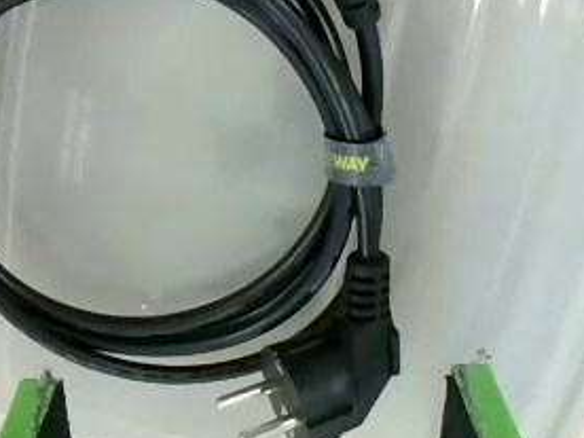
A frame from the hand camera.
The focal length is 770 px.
I want to know how far the spot at pixel (210, 191) is from the spot at pixel (204, 413). I need it in centimeters. Just the number. Answer: 8.7
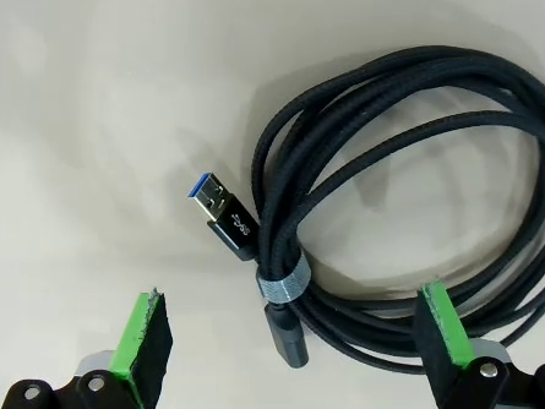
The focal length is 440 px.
I want to know how far the bench @ (50, 70) is from the blue-tipped USB plug @ (217, 207). I need it in centimeters. Just the number. Answer: 7.7
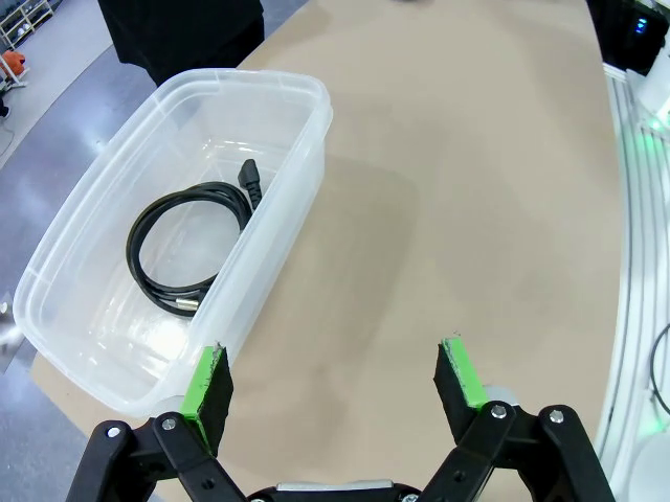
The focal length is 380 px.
I want to know how far the brown table @ (471, 189) is from the spot at pixel (428, 105). I need it in centimeters. Just the number. Answer: 14.8
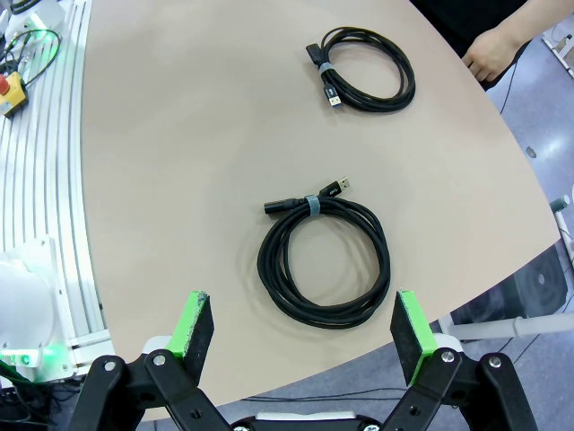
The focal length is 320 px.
I want to know how far the spot at pixel (313, 264) is from the table @ (179, 180). I need it in centimeters. Just the number. Answer: 17.5
